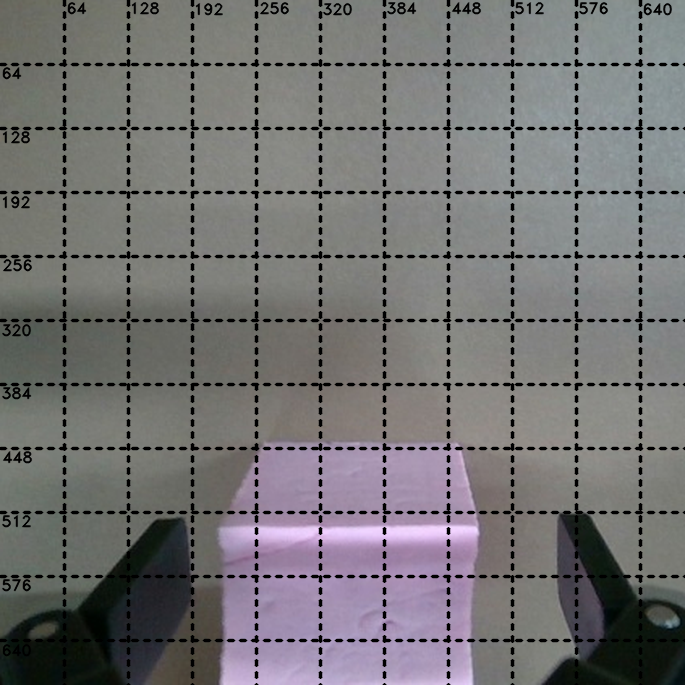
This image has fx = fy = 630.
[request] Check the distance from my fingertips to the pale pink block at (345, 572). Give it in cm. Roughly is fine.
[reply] 2 cm
